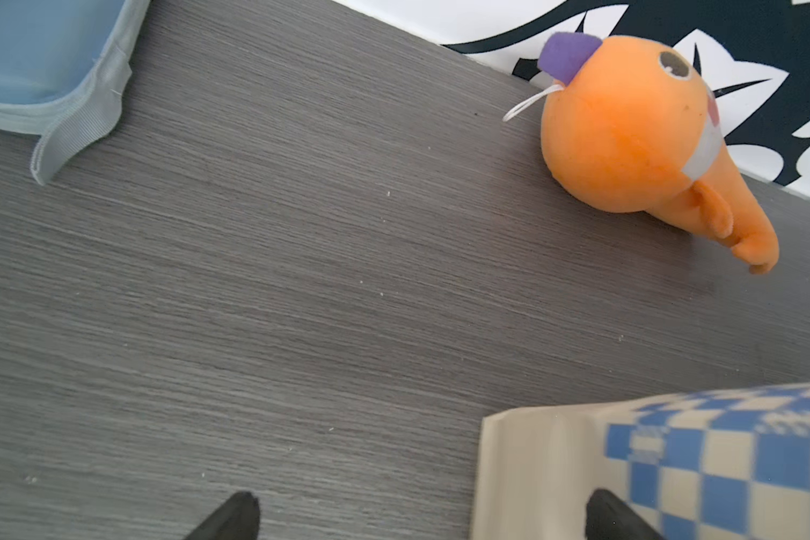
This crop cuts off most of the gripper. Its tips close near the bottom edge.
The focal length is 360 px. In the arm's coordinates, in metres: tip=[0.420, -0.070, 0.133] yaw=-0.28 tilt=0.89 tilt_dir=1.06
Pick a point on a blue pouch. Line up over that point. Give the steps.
Blue pouch: pixel (0, 49)
Going straight down, the gripper lands at: (360, 490)
Gap right in the image ≈ -0.199 m
Gap up in the image ≈ 0.197 m
Image right, in the arm's axes = (cos(yaw), sin(yaw)) = (cos(-0.28), sin(-0.28)) = (0.961, -0.276)
Image up, in the arm's axes = (-sin(yaw), cos(yaw)) = (0.276, 0.961)
Move = gap right * image right + gap up * image up = -0.199 * (0.961, -0.276) + 0.197 * (0.276, 0.961) = (-0.137, 0.244) m
Target = tip + move = (0.420, -0.070) + (-0.137, 0.244) = (0.283, 0.174) m
Distance to move = sqrt((-0.137)^2 + 0.244^2) = 0.280 m
Lined up already (within 0.02 m)? 0.280 >= 0.02, so no
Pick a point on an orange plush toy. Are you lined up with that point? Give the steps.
Orange plush toy: pixel (625, 135)
Going straight down, the gripper lands at: (360, 490)
Gap right in the image ≈ 0.144 m
Gap up in the image ≈ 0.190 m
Image right, in the arm's axes = (cos(yaw), sin(yaw)) = (cos(-0.28), sin(-0.28)) = (0.961, -0.276)
Image up, in the arm's axes = (-sin(yaw), cos(yaw)) = (0.276, 0.961)
Move = gap right * image right + gap up * image up = 0.144 * (0.961, -0.276) + 0.190 * (0.276, 0.961) = (0.191, 0.143) m
Target = tip + move = (0.420, -0.070) + (0.191, 0.143) = (0.611, 0.073) m
Distance to move = sqrt(0.191^2 + 0.143^2) = 0.239 m
Lined up (within 0.02 m)? 0.239 >= 0.02, so no
